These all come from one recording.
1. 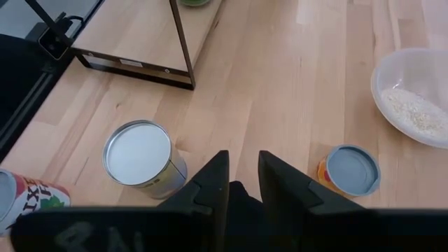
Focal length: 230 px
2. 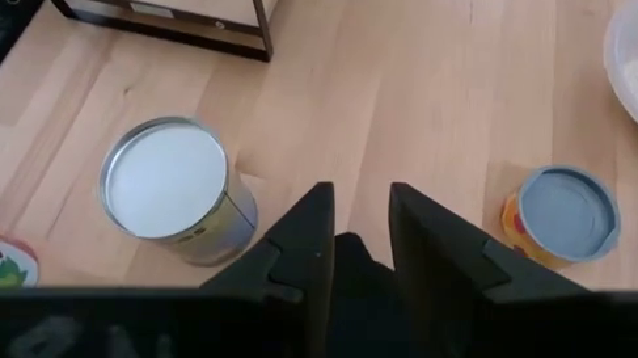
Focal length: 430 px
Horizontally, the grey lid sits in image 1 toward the right.
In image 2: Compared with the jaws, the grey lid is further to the right in the image.
